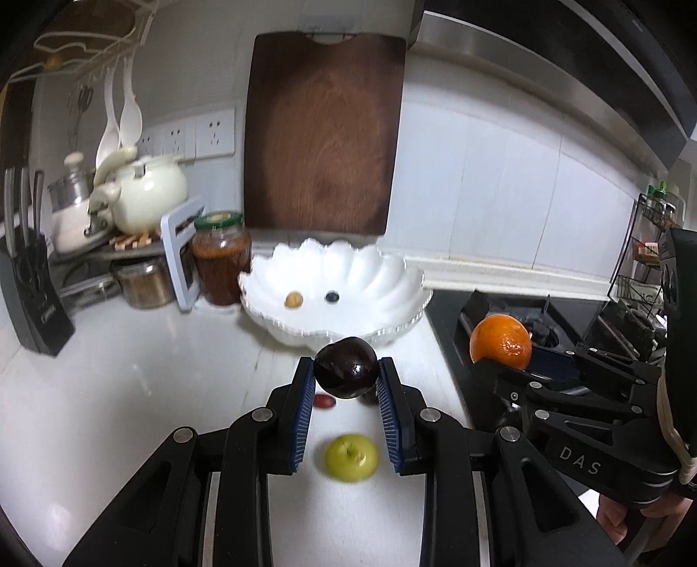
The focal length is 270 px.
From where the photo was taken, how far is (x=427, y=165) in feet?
1.47

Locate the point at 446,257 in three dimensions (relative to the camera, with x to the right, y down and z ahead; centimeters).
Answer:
(22.1, -8.5, 55.3)

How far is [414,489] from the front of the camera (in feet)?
0.65

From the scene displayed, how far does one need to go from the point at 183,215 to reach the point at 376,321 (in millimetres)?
353

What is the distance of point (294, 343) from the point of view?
1.022ft

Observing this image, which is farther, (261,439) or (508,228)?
(508,228)

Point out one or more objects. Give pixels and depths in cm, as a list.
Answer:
- white counter (130,384): 25.9 cm
- scalloped white bowl (392,271): 47.9 cm
- glossy dark plum (346,367): 11.1 cm

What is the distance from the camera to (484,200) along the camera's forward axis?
0.48 metres

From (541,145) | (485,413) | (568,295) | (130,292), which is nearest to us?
(485,413)

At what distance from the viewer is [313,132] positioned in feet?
1.29

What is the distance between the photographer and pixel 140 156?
39.6cm

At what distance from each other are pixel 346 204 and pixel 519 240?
1.363 ft

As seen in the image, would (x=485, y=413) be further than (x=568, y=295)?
No

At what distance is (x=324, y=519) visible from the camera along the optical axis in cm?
17.2

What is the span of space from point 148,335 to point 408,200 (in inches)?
20.65

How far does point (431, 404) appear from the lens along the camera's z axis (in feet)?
0.95

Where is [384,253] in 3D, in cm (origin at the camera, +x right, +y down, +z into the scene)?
(8.1, -8.9, 54.8)

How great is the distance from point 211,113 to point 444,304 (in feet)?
1.89
